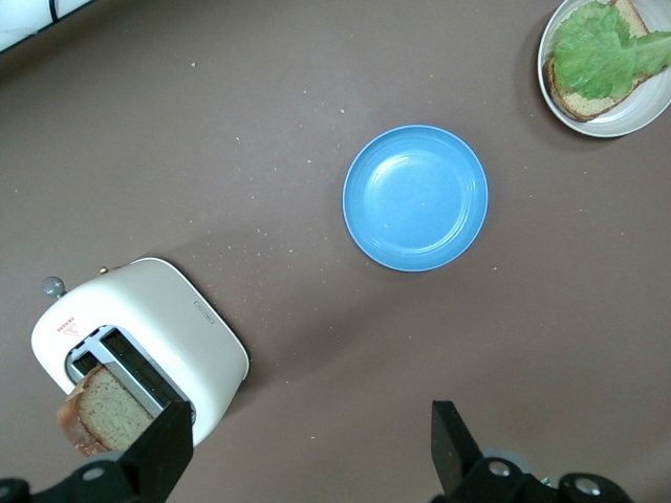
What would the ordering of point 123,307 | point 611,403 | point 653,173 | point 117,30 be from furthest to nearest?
point 611,403, point 653,173, point 117,30, point 123,307

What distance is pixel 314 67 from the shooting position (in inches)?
21.31

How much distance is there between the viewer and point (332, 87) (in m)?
0.546

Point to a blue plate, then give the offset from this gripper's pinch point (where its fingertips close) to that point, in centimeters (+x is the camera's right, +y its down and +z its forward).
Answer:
(416,196), offset (11.8, -14.5, 40.1)

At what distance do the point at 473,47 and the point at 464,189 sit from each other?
189 millimetres

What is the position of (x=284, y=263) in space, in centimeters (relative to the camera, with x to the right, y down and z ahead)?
(-7.8, 1.1, 58.7)

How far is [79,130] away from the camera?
549 millimetres

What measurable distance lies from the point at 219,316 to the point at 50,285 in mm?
249

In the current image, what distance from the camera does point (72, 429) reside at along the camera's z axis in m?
0.376

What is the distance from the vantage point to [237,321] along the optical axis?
0.600 meters

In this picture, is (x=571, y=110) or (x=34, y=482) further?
(x=34, y=482)

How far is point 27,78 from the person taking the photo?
0.536 metres

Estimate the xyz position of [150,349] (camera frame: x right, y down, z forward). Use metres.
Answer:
(-0.204, 0.101, 0.438)

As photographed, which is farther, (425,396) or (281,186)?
(425,396)

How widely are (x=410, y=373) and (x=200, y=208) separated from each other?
0.393 metres

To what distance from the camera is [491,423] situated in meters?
0.632

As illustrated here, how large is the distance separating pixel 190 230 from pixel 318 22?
1.084 ft

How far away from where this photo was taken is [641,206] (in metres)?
0.579
